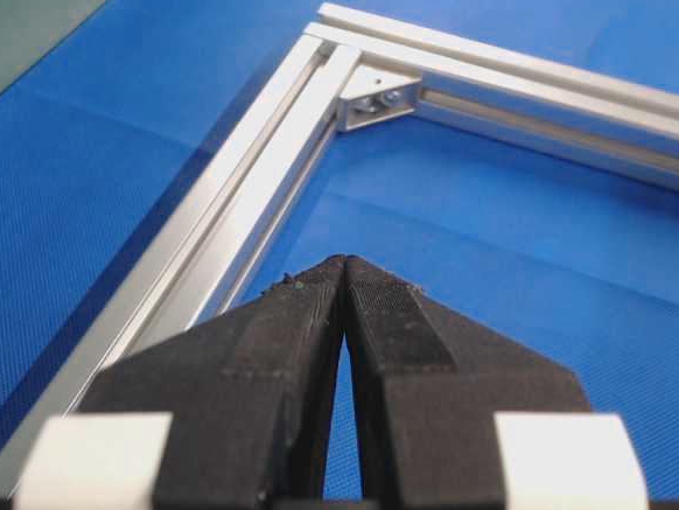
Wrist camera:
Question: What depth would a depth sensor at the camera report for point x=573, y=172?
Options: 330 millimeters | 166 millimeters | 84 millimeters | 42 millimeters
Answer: 330 millimeters

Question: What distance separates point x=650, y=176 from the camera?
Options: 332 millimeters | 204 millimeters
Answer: 332 millimeters

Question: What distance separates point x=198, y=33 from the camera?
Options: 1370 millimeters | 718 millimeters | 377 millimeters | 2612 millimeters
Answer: 377 millimeters

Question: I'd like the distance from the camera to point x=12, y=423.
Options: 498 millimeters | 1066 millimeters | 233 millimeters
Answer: 233 millimeters

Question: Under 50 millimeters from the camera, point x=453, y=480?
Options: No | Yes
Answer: No

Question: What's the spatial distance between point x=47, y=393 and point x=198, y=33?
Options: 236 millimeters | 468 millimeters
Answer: 236 millimeters

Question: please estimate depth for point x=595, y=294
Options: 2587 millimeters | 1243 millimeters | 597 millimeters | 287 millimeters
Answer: 287 millimeters

